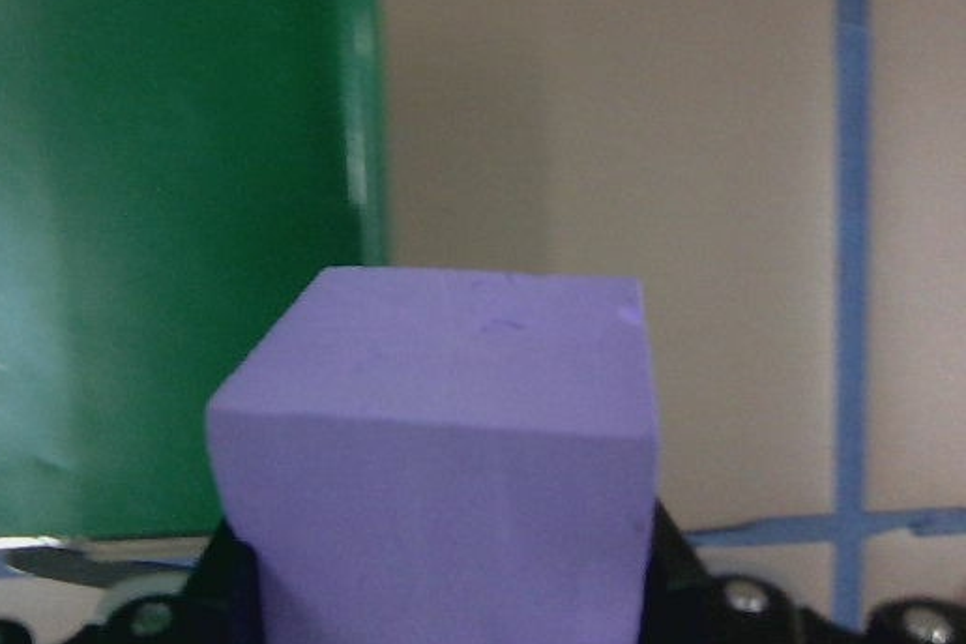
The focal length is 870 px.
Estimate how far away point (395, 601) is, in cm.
12.8
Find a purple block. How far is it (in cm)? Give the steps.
Pixel: (442, 446)
Edge pixels: (210, 458), (658, 458)
Span in the image = 658 - 210 = 448 px
Physical span ≈ 6.3 cm
Depth = focal length × physical span / span in the image = 870 × 6.3 / 448 = 12.2 cm
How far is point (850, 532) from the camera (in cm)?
28.4
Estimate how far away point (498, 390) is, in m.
0.125
